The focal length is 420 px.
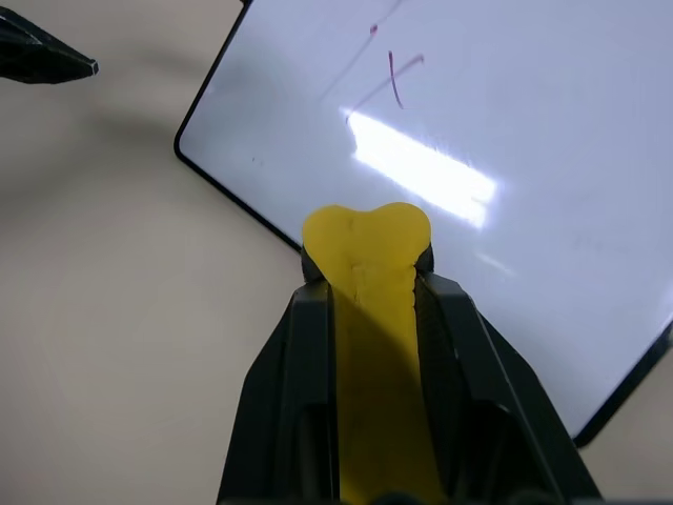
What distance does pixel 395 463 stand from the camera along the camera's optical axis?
79 mm

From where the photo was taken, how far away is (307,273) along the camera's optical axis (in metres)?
0.105

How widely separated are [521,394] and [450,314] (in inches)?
0.67

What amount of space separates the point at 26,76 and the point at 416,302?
8.74 inches

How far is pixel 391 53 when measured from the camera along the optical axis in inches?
8.40

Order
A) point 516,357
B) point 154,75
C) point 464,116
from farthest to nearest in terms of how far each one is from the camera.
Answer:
point 154,75 > point 464,116 > point 516,357

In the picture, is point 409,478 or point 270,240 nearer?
point 409,478

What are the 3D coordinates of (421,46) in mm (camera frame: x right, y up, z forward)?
(45, 103, 207)

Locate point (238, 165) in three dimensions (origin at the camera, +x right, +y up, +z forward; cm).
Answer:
(-5.7, 5.3, 25.2)

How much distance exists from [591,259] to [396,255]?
0.118 metres

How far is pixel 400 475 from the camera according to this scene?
0.256 ft

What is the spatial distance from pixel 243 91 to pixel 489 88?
0.142 meters

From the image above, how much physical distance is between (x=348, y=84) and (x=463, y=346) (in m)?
0.189

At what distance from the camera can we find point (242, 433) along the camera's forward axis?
60 mm

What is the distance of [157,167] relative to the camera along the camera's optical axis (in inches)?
10.86

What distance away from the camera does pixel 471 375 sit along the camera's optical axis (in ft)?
0.206

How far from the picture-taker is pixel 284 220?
0.236 meters

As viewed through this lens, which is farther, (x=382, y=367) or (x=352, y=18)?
(x=352, y=18)

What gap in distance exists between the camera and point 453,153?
0.648 feet

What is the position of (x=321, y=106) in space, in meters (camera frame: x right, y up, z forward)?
(-0.005, 0.081, 0.230)

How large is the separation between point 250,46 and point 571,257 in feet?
0.691

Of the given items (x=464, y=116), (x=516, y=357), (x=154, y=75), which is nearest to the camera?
(x=516, y=357)
